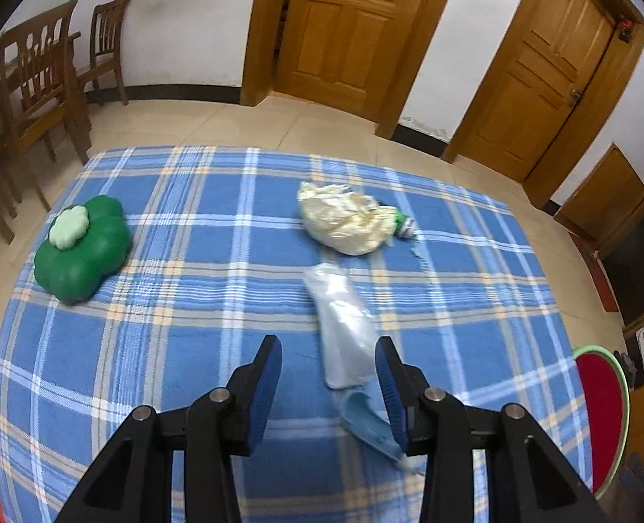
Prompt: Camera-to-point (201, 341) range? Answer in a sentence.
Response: From where the picture was taken, point (201, 341) is about 0.5 ft away.

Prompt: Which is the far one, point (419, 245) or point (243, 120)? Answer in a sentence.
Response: Looking at point (419, 245) and point (243, 120), the one further back is point (243, 120).

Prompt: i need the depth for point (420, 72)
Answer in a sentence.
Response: The estimated depth of point (420, 72) from the camera is 3.8 ft.

